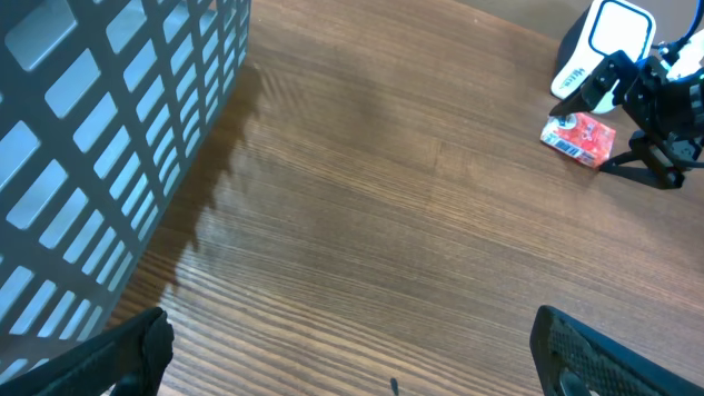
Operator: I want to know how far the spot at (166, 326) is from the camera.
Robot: Approx. 3.7 inches.
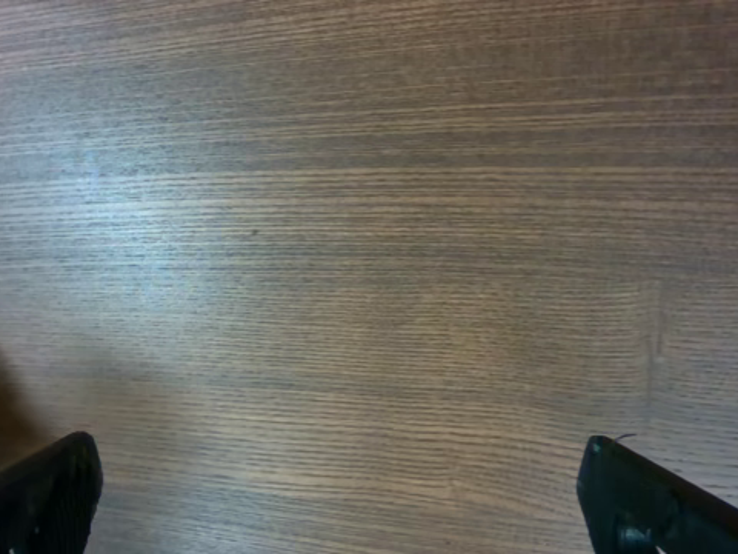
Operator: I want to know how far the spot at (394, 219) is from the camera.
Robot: Approx. 8.5 inches.
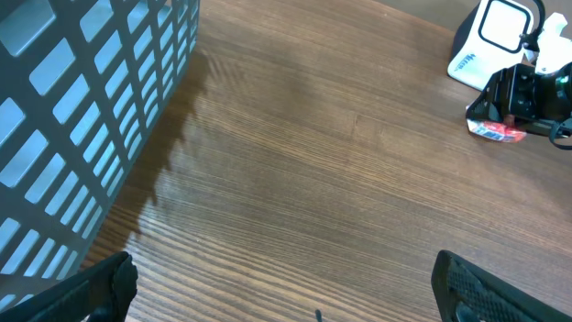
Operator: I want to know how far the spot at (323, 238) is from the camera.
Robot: Approx. 12.5 inches.
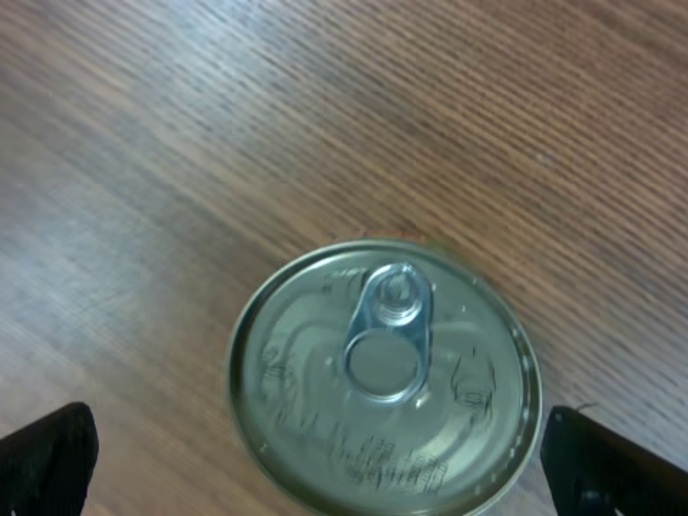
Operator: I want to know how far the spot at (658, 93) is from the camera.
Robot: Approx. 4.8 inches.
